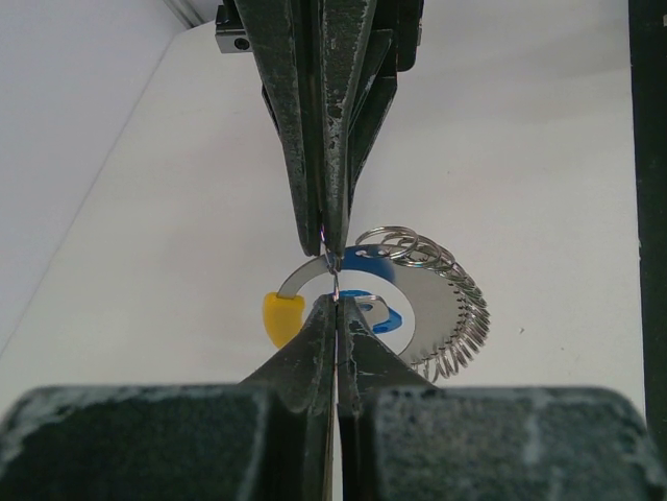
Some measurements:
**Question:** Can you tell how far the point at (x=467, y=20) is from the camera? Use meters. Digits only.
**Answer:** 0.474

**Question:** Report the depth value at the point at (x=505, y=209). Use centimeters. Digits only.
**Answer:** 34.6

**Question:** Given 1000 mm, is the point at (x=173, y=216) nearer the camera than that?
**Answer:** yes

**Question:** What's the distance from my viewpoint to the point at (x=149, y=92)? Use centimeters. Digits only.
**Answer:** 75.9

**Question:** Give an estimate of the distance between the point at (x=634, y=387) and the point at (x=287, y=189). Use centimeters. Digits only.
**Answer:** 35.0

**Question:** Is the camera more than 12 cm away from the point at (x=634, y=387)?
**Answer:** yes

